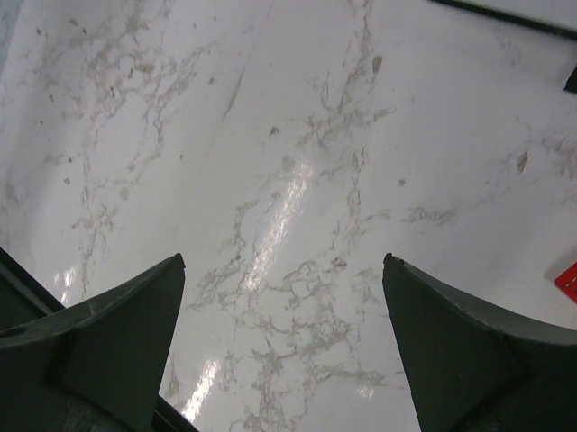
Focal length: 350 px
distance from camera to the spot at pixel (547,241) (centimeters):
23.8
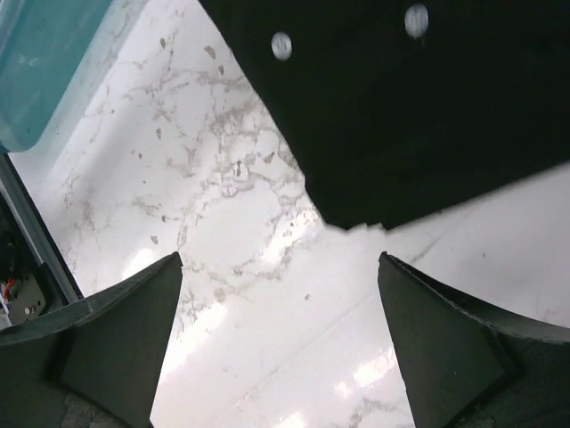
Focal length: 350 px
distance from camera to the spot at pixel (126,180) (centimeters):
36.4
